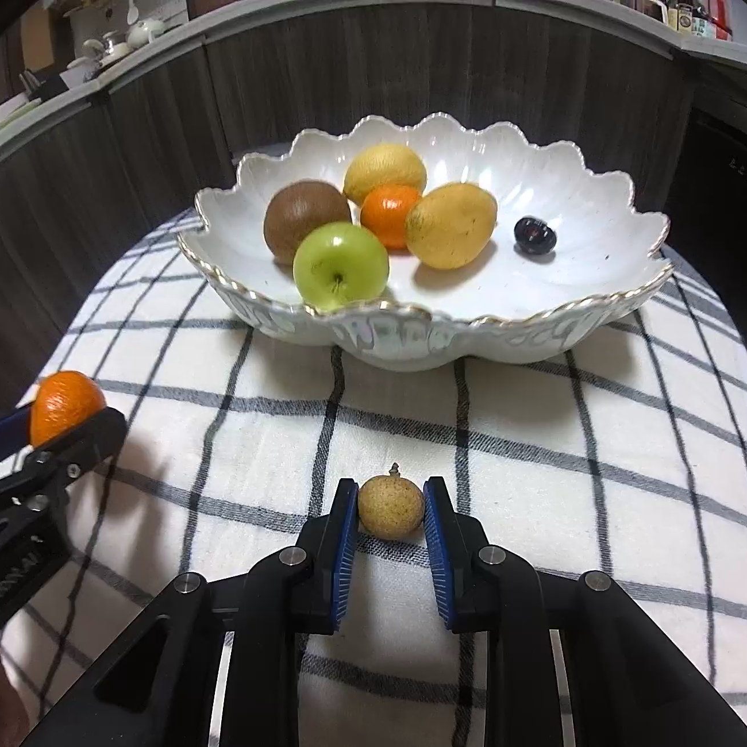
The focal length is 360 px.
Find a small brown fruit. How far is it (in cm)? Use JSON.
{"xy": [389, 499], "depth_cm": 11.1}
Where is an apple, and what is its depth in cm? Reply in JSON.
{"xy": [341, 260], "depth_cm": 15.6}
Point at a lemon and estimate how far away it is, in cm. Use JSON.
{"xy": [379, 164], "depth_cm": 21.0}
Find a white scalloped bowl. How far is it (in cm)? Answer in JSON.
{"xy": [510, 307], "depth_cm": 18.4}
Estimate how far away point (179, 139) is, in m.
0.589
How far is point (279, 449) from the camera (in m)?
0.151
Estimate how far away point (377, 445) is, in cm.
15.1
